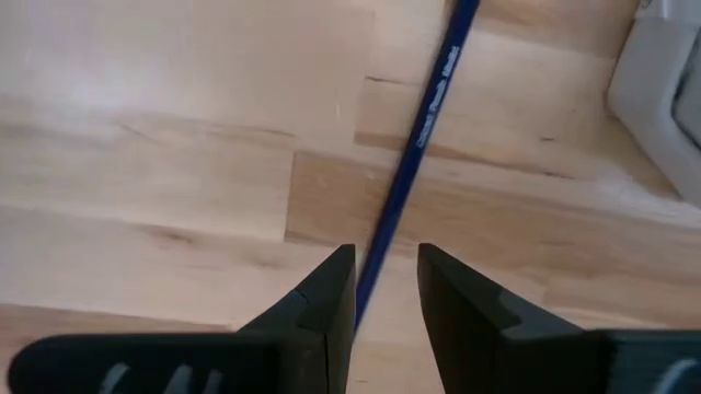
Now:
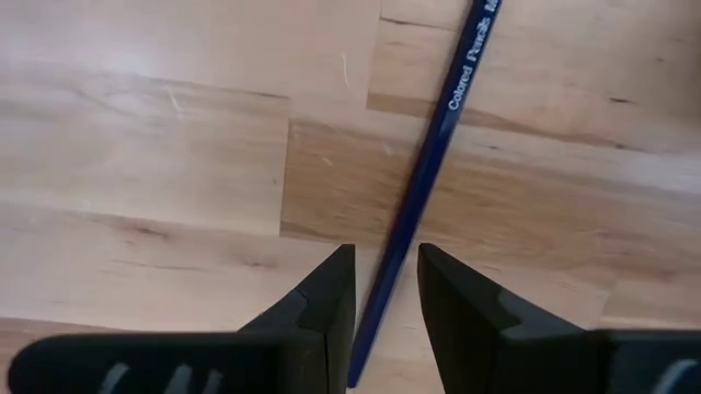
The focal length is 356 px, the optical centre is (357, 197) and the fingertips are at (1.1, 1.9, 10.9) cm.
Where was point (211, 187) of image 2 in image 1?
[228, 202]
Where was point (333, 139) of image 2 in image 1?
[328, 166]
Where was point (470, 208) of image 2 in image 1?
[434, 220]
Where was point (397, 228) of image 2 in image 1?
[377, 235]
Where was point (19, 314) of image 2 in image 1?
[61, 305]
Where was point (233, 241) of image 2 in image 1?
[247, 245]
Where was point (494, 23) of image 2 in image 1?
[450, 84]
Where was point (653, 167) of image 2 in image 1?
[574, 190]
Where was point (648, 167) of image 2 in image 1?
[571, 190]
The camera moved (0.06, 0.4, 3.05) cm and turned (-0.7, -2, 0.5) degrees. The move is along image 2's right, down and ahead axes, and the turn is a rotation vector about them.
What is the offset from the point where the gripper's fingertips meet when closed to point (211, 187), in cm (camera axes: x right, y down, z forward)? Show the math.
Match in image 1: (228, 202)
Lens distortion: small
Without the rotation = (228, 202) rotated by (0.7, 2, -0.5) degrees = (242, 199)
Parallax in x = 242 − 211 = 31 px
Pixels from centre = 242 − 357 = -115 px
Depth = (focal length × move right − pixels from centre × move ahead) / parallax = (356 × 0.06 − (-115) × 3.05) / 31 = (21.36 − (-350.75)) / 31 = 372.11 / 31 = 12.0 cm
Right of the camera = (x − centre x) × depth / focal length = (211 − 357) × 12.0 / 356 = -4.9 cm
Down from the camera = (y − centre y) × depth / focal length = (187 − 197) × 12.0 / 356 = -0.3 cm
From the fingertips = (right, down, depth) − fingertips = (-4.9, -0.3, 12.0) − (1.1, 1.9, 10.9) = (-6.0, -2.2, 1.1) cm
Between the fingers? no
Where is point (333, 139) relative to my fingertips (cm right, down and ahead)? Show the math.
Match in image 1: (328, 166)
Lens distortion: small
Without the rotation = (328, 166) rotated by (0.7, 2, -0.5) degrees = (340, 162)
Parallax in y = 162 − 139 = 23 px
Pixels from centre = 162 − 197 = -35 px
Depth = (focal length × move down − pixels from centre × move ahead) / parallax = (356 × 0.4 − (-35) × 3.05) / 23 = (142.4 − (-106.75)) / 23 = 249.15 / 23 = 10.8 cm
Right of the camera = (x − centre x) × depth / focal length = (333 − 357) × 10.8 / 356 = -0.7 cm
Down from the camera = (y − centre y) × depth / focal length = (139 − 197) × 10.8 / 356 = -1.8 cm
From the fingertips = (right, down, depth) − fingertips = (-0.7, -1.8, 10.8) − (1.1, 1.9, 10.9) = (-1.8, -3.7, -0.1) cm
Between the fingers? no
